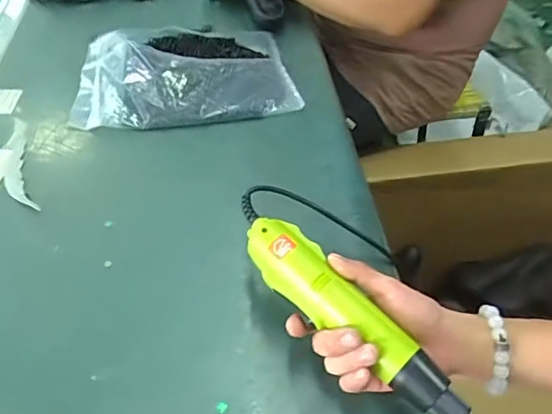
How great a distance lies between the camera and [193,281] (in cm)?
50.6

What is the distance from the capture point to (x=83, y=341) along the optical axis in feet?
1.495

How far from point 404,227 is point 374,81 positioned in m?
0.298

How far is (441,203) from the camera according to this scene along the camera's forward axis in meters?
0.997

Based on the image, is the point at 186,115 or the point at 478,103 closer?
the point at 186,115

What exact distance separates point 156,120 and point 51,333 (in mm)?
306

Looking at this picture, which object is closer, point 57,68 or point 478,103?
point 57,68

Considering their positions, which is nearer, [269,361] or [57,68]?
[269,361]

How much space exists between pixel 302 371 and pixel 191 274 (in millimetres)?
149

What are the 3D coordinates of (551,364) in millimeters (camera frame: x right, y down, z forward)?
(222, 127, 407)

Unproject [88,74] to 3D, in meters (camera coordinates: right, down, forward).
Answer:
(-0.259, -0.183, 0.700)

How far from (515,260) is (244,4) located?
2.650ft

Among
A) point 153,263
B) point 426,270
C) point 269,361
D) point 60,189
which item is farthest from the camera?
point 426,270

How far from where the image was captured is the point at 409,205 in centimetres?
98.5

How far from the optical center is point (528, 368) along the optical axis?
41.2 cm

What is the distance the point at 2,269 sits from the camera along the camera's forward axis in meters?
0.508

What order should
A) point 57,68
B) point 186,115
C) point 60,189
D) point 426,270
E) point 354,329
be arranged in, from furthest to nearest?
point 426,270, point 57,68, point 186,115, point 60,189, point 354,329

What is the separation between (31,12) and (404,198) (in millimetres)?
766

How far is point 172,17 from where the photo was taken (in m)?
0.975

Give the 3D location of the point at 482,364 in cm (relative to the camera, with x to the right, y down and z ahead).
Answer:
(17.3, 13.1, 42.2)

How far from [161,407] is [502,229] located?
0.891 meters

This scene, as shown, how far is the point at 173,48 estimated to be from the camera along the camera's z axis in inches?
31.99

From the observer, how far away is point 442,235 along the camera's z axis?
1.066 meters
